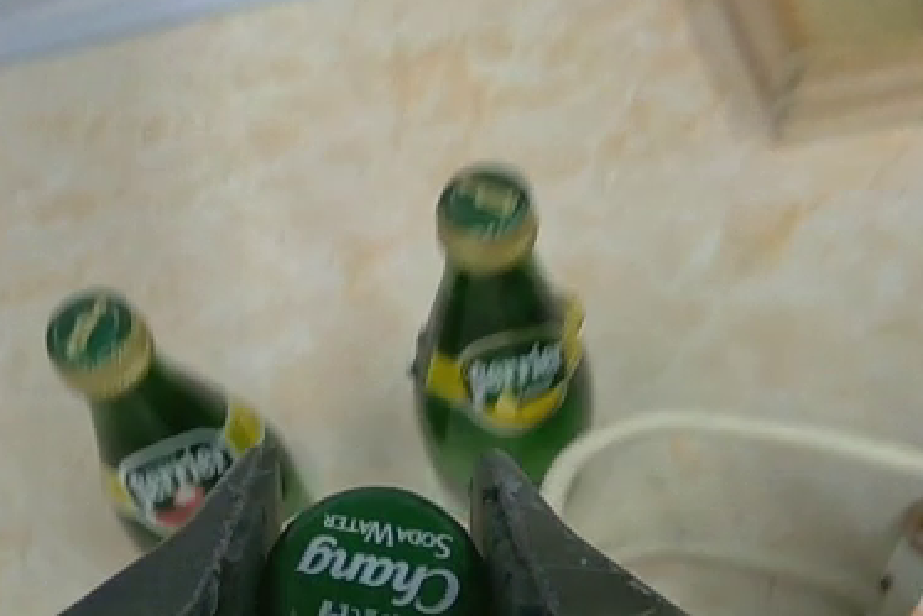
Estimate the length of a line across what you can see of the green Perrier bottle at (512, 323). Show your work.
Real size ≈ 5.3 cm
Edges: (420, 336), (580, 315)
Size in the image = √((580 - 420)² + (336 - 315)²) = 161 px
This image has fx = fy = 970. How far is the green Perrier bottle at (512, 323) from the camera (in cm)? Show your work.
Depth = focal length × real size / size in the image = 970 × 5.3 / 161 = 31.9 cm
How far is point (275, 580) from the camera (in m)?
0.094
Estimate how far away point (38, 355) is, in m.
0.495
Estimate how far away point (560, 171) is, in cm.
50.4
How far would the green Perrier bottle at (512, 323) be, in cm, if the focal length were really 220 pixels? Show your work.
Depth = focal length × real size / size in the image = 220 × 5.3 / 161 = 7.2 cm
